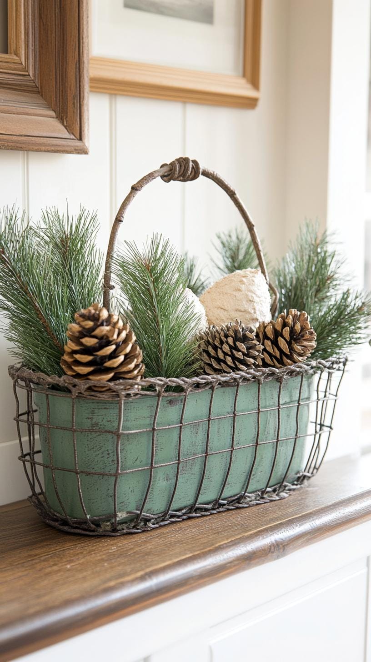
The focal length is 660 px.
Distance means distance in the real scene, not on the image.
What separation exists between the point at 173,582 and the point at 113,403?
0.17 metres

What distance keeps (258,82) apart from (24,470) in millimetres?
681

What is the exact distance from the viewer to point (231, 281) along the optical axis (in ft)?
2.49

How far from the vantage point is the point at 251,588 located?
67cm

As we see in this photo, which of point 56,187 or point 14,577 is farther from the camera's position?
point 56,187

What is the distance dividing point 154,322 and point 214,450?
16cm

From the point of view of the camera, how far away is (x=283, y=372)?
72cm

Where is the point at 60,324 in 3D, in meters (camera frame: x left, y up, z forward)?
(0.13, 0.01, 0.67)

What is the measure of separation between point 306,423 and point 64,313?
329 mm

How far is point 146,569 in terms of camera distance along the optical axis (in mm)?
584

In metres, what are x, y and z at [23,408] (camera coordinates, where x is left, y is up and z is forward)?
(0.20, -0.09, 0.81)

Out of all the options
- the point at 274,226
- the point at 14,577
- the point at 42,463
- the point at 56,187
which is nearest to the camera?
the point at 14,577

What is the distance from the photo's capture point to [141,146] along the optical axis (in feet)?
3.00

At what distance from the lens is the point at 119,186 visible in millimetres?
896

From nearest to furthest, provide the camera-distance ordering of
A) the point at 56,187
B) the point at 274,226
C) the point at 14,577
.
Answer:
the point at 14,577, the point at 56,187, the point at 274,226

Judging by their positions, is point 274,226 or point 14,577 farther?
point 274,226

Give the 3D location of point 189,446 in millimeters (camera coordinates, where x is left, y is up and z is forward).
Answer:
(-4, -120, 684)

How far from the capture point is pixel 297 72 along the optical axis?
107 centimetres

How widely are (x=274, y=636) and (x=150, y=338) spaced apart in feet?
1.15

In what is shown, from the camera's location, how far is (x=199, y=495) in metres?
0.71

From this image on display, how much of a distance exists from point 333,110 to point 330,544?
0.66 meters

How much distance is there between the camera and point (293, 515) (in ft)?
2.38

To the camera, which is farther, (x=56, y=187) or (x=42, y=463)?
(x=56, y=187)
